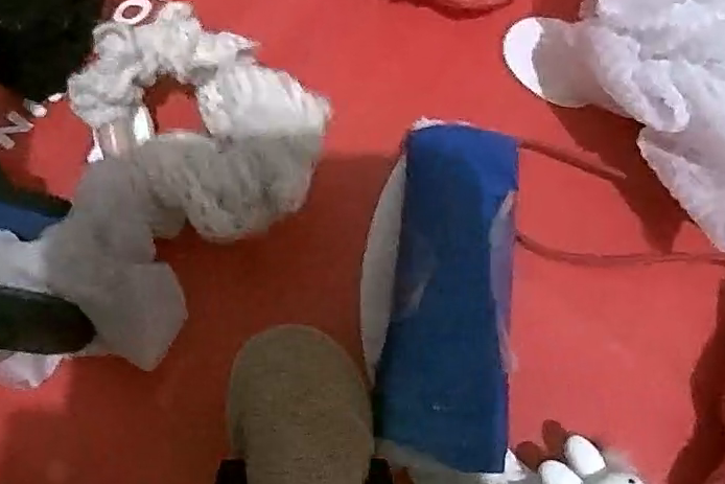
Q: From the camera, how far is the blue roll near (x=444, y=388) in m?
A: Approximately 0.117 metres.
Q: Can I get the width of the blue roll near (x=444, y=388) in m?
A: Approximately 0.023 metres.
